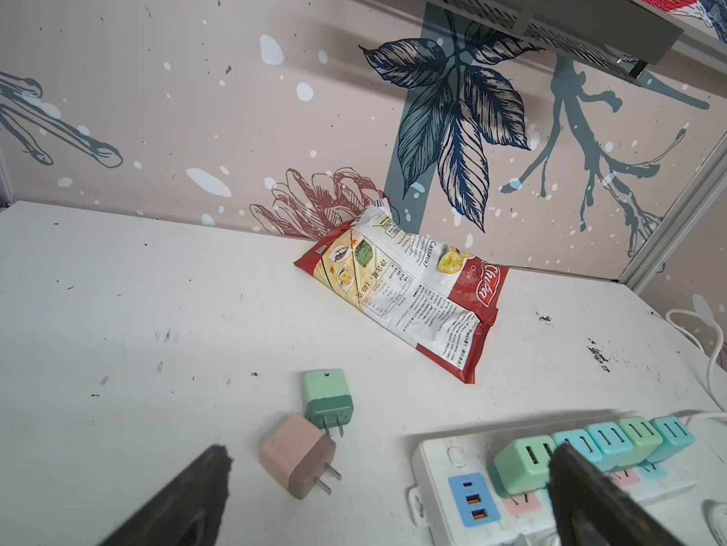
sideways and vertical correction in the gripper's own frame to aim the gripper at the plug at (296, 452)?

Left by 6.8 centimetres and down by 14.3 centimetres.

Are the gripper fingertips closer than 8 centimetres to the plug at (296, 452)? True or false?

False.

